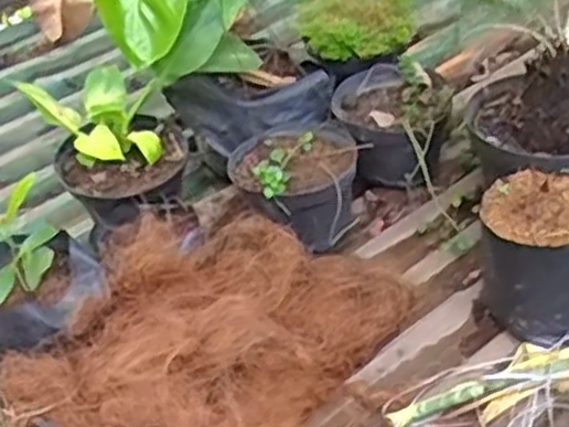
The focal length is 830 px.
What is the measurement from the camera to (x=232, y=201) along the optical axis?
122.9 cm

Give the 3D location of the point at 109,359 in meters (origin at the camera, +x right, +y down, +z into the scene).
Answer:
(-0.189, 0.160, 0.910)

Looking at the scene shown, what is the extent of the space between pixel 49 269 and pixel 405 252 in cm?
46.4

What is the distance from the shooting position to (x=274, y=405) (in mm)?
901

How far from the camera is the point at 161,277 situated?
99.6 cm

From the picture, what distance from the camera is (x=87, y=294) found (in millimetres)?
992

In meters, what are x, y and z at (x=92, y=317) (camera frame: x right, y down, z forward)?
(-0.214, 0.118, 0.942)

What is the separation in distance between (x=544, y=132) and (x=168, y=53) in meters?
0.487

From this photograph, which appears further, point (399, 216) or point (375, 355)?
point (399, 216)

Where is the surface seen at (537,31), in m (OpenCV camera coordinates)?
(0.314, -0.224, 1.029)

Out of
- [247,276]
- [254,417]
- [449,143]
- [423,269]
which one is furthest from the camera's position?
[449,143]

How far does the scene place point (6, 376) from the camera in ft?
2.907

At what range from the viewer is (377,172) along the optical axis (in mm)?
1181

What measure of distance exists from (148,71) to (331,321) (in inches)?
15.86

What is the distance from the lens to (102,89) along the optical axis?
3.660 feet

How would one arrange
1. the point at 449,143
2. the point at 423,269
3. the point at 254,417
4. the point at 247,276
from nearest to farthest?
the point at 254,417, the point at 247,276, the point at 423,269, the point at 449,143

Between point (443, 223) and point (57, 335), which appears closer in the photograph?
point (57, 335)

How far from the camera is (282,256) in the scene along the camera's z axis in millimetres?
1017

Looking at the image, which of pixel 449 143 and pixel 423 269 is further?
pixel 449 143

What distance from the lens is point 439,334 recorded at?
1015 millimetres

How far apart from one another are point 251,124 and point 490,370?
51.3 centimetres

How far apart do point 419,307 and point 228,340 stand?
0.287 meters

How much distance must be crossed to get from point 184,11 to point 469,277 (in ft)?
1.586
